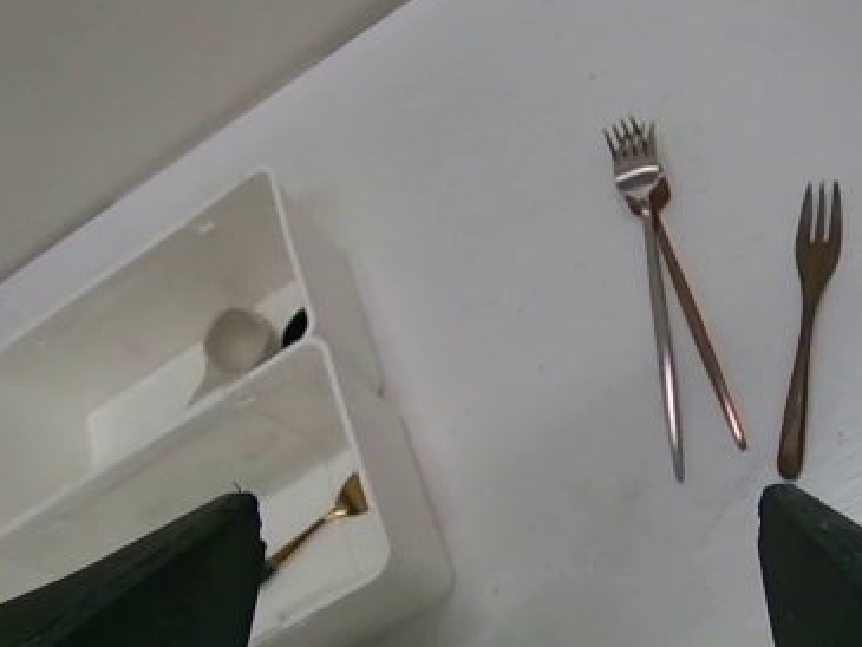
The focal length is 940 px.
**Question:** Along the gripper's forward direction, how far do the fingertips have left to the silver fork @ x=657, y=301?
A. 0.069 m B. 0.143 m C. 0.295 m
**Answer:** C.

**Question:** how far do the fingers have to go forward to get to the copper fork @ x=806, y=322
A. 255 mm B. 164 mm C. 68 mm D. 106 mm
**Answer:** A.

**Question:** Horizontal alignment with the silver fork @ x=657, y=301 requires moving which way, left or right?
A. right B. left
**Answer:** A.

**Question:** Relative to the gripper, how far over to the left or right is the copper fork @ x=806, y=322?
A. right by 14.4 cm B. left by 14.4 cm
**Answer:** A.

